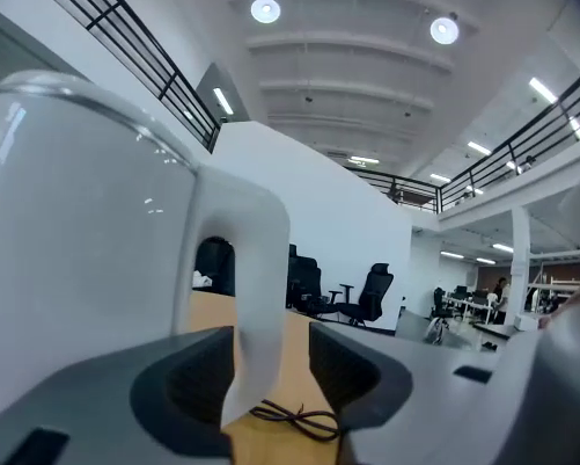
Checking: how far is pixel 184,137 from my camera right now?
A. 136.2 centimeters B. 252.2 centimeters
B

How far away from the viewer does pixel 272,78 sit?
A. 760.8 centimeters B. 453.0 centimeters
B

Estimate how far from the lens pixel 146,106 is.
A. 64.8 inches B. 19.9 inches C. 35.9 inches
A

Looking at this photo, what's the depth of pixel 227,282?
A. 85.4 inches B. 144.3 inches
A

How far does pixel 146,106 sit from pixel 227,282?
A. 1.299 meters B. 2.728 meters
B

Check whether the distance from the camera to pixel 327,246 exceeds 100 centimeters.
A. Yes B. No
A

